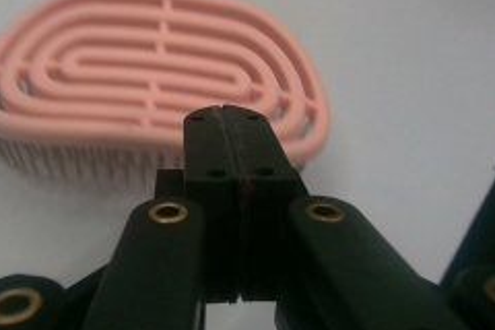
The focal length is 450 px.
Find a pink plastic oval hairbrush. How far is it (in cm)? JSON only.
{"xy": [81, 87], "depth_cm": 14.1}
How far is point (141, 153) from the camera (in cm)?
14.1
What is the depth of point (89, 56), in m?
0.15
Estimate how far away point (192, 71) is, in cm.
15.1
